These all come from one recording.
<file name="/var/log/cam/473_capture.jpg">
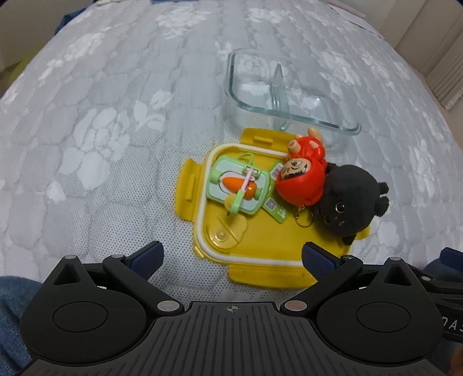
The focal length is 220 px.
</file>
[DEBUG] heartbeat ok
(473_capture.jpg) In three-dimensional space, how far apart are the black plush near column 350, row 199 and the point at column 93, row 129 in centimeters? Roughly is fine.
32
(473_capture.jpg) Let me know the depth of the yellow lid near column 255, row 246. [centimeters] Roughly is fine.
22
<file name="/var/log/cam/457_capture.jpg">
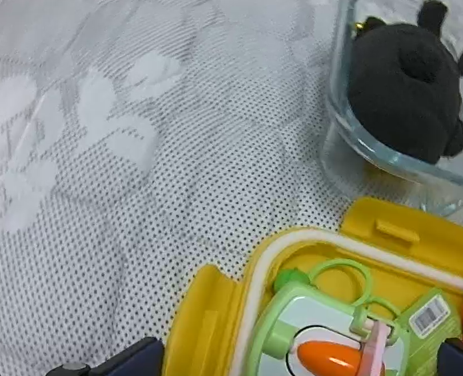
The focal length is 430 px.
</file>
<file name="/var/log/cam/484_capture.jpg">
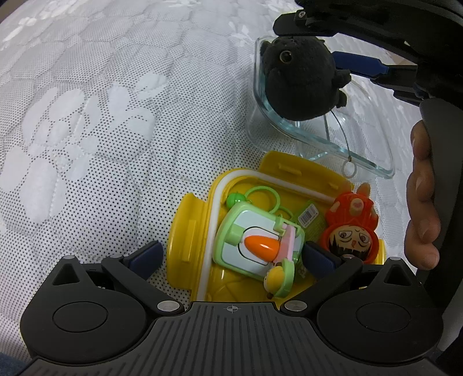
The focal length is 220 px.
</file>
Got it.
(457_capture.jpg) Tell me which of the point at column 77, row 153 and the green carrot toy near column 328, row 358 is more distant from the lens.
point at column 77, row 153
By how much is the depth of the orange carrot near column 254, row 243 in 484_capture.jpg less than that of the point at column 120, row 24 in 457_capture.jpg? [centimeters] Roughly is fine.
11
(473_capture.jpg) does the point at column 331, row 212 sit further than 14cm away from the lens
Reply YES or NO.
YES
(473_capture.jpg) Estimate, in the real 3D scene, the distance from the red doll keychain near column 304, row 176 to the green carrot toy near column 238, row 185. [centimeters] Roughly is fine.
6
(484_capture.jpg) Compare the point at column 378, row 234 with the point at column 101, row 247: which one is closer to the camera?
point at column 101, row 247
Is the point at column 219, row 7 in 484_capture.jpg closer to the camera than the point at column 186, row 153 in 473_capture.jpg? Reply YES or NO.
NO
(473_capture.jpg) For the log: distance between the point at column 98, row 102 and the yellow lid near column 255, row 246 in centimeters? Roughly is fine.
29
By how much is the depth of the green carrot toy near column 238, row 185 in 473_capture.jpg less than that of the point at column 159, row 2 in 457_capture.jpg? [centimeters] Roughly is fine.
5
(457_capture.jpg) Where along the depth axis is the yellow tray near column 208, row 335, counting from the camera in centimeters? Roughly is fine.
13
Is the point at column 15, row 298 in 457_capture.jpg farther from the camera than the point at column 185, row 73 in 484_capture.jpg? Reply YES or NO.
NO
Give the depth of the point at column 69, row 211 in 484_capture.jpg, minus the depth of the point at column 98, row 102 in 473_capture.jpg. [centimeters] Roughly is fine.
-10
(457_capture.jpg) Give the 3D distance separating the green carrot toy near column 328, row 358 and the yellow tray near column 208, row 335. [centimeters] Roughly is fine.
4
